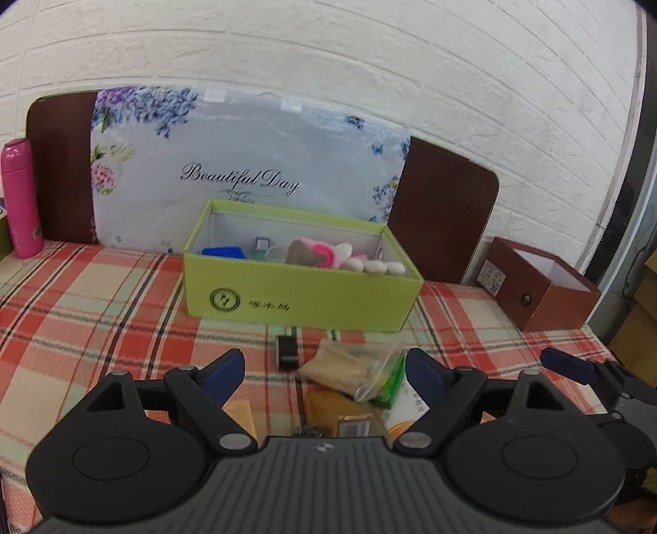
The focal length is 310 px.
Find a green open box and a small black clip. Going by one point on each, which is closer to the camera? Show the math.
Green open box: pixel (299, 294), depth ≈ 34.1 cm
Small black clip: pixel (287, 351), depth ≈ 29.9 cm
Comparison: 29.9 < 34.1
Answer: small black clip
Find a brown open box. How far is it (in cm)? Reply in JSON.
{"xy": [541, 289], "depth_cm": 43.8}
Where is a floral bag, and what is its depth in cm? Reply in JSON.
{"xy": [246, 164], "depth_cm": 40.2}
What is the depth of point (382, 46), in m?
0.355
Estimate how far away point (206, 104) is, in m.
0.344
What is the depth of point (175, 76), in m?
0.329
